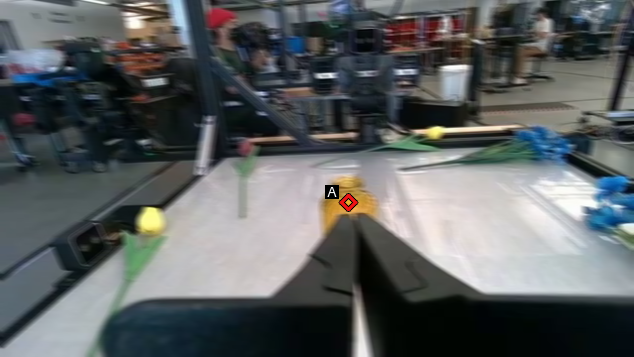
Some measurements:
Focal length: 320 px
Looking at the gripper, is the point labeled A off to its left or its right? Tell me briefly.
The point labeled A? right.

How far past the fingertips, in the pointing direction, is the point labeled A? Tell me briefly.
0.221 m.

